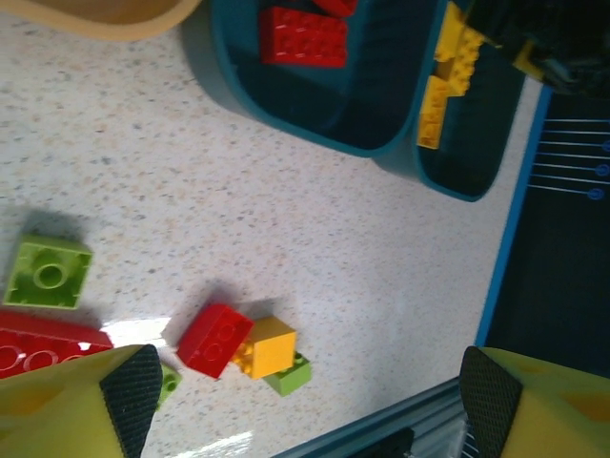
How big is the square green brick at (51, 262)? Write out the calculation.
Physical size ≈ 3.5 cm
Edge pixels: (41, 306), (58, 237)
Size in the image = sqrt((58 - 41)^2 + (306 - 237)^2) = 71 px
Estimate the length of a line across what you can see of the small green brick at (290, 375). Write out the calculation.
Physical size ≈ 3.5 cm
Edge pixels: (274, 388), (309, 362)
Size in the image = sqrt((309 - 274)^2 + (388 - 362)^2) = 44 px
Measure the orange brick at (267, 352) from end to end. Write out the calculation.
Physical size ≈ 4.8 cm
Edge pixels: (252, 378), (285, 323)
Size in the image = sqrt((285 - 252)^2 + (378 - 323)^2) = 64 px
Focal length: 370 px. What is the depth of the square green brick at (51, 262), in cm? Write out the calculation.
Distance from the camera = focal length * physical size / size in the image = 370 * 3.5 / 71 = 18.2 cm
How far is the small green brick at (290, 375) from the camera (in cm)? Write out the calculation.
Distance from the camera = focal length * physical size / size in the image = 370 * 3.5 / 44 = 29.4 cm
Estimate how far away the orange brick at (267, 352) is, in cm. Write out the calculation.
Distance from the camera = focal length * physical size / size in the image = 370 * 4.8 / 64 = 27.8 cm
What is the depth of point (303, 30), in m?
0.246
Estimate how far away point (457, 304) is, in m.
0.539
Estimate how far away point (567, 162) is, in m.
0.588
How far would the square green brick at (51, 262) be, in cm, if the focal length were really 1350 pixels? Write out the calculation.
Distance from the camera = focal length * physical size / size in the image = 1350 * 3.5 / 71 = 66.5 cm
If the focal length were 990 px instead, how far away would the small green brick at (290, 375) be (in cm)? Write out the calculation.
Distance from the camera = focal length * physical size / size in the image = 990 * 3.5 / 44 = 78.8 cm
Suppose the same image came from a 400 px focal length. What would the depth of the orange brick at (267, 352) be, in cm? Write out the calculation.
Distance from the camera = focal length * physical size / size in the image = 400 * 4.8 / 64 = 30.0 cm
